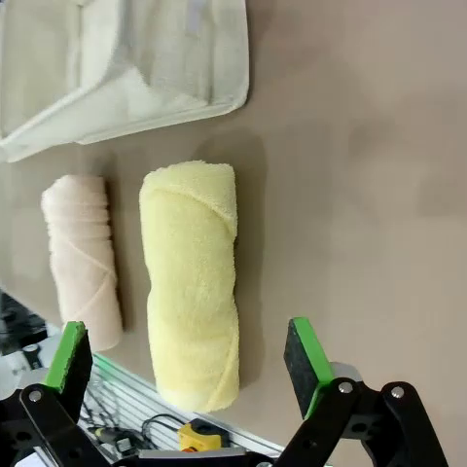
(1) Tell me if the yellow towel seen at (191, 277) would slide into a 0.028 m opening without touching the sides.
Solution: no
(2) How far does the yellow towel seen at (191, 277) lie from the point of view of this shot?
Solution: 266 mm
